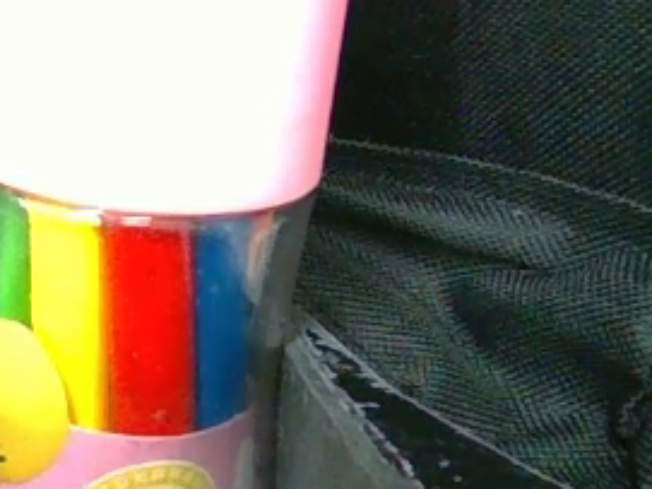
Operator: Check which of the spot at pixel 265,326 and the spot at pixel 487,126 is farther from the camera. Answer in a sentence.
Robot: The spot at pixel 487,126 is the farther one.
Operator: Which is further off, the spot at pixel 436,189 or the spot at pixel 3,10? Answer in a sentence.
Robot: The spot at pixel 436,189, it's more distant.
Operator: Which object has the greater depth, the spot at pixel 588,155 or the spot at pixel 75,309? Answer in a sentence.
Robot: The spot at pixel 588,155 is farther.
Operator: The spot at pixel 215,220: less than 6cm from camera?
Robot: No.
Operator: Give an estimate of the distance between the spot at pixel 215,220 and the spot at pixel 3,10. Tell me briefly.
Robot: Roughly 3cm in a straight line.
Operator: Find the real distance, not the image one, between the spot at pixel 436,189 and the spot at pixel 75,309. Answer in a sentence.
Robot: My estimate is 7cm.
